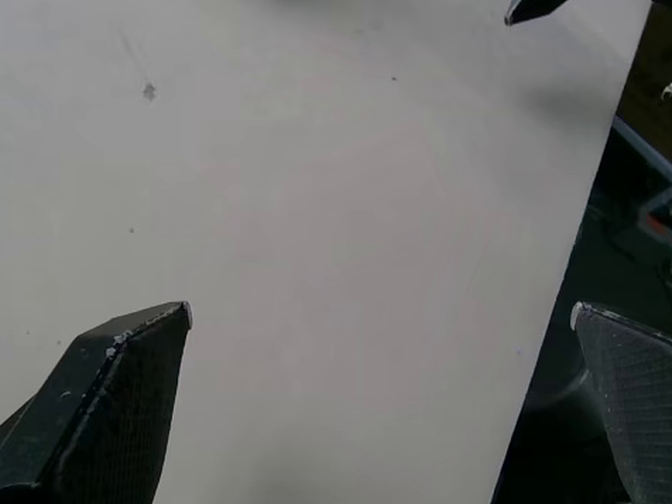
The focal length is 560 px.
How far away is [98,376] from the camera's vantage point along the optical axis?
67 millimetres

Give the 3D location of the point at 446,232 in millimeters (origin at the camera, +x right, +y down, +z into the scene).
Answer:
(40, -7, 204)

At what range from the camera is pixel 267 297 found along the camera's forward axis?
0.155 meters

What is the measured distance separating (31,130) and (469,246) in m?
0.146

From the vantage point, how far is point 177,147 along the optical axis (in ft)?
0.540

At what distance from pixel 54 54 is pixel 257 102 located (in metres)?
0.062

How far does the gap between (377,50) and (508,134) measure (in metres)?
0.071

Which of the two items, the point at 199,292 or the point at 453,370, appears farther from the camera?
the point at 453,370

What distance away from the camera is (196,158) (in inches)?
6.55

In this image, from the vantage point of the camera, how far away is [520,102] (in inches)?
10.85

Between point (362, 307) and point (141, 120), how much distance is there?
0.279 feet

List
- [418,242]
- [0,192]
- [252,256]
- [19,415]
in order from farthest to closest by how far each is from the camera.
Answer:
[418,242], [252,256], [0,192], [19,415]

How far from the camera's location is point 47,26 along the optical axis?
6.43 inches

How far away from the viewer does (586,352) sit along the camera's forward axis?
0.325 feet

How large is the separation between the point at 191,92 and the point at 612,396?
0.147 meters

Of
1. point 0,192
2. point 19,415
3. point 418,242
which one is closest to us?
point 19,415

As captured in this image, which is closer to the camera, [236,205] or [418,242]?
[236,205]

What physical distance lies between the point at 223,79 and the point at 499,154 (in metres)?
0.123

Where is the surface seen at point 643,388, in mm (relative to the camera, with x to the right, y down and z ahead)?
(45, 20, 80)

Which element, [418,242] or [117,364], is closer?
[117,364]

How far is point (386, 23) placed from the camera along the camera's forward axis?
0.826 feet

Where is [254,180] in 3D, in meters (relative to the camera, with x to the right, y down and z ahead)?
(-0.025, -0.022, 0.173)

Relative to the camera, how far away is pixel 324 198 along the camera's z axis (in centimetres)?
18.3
